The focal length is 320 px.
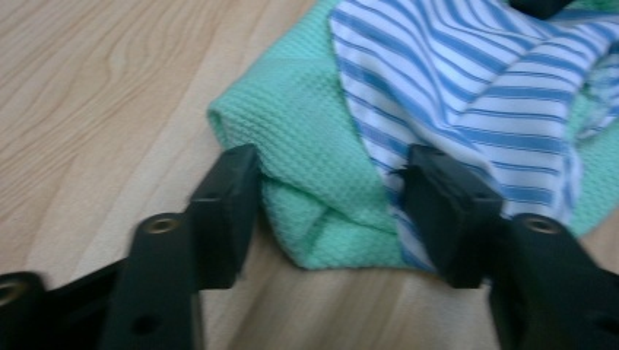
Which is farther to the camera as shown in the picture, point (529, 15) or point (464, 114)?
point (529, 15)

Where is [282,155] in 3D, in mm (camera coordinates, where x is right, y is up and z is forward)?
(-8, 6, 92)

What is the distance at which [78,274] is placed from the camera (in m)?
0.097

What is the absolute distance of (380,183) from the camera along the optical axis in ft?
0.304

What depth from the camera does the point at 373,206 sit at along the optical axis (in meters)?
0.092

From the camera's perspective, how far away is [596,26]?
0.119m

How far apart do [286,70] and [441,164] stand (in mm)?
56

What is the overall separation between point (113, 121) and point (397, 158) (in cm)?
10.5

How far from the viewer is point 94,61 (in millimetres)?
131

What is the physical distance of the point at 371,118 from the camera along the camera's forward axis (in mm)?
100

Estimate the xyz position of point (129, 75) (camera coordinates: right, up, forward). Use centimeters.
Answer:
(-7.4, 4.1, 12.9)

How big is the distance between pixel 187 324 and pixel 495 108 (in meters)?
0.108

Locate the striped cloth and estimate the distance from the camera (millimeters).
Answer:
(469, 88), 112 millimeters

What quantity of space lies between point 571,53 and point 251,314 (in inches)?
5.48

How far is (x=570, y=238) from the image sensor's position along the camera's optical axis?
0.209 feet

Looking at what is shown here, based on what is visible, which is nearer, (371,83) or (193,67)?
(371,83)

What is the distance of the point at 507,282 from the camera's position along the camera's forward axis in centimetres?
6.5
